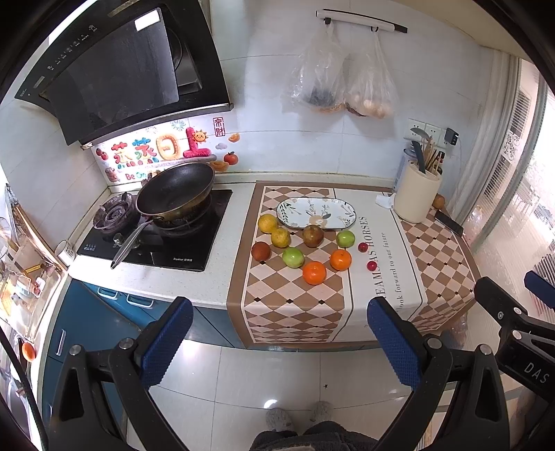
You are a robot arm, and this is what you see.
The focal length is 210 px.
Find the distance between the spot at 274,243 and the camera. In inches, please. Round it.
25 inches

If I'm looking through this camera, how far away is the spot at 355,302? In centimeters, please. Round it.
53 centimeters

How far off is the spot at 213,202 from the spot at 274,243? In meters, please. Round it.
0.35 meters

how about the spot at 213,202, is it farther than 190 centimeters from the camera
no

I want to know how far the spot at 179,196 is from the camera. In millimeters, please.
769 millimeters

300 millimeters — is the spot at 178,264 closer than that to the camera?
no

